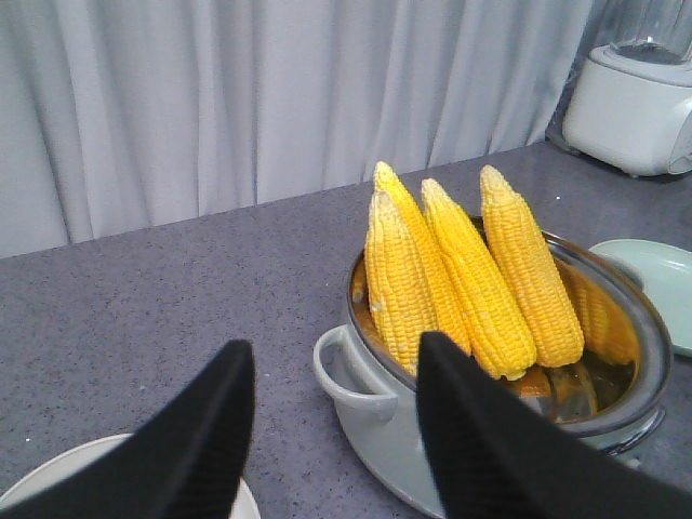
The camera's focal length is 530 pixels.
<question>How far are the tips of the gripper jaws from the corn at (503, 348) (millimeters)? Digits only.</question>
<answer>352</answer>
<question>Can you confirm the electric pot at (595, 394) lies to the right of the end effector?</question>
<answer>yes</answer>
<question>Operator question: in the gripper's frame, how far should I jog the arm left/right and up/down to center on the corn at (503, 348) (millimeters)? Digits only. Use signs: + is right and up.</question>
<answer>142, -173</answer>
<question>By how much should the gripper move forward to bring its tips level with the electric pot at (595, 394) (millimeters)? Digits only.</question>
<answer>257</answer>
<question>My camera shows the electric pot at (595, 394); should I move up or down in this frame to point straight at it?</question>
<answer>down</answer>
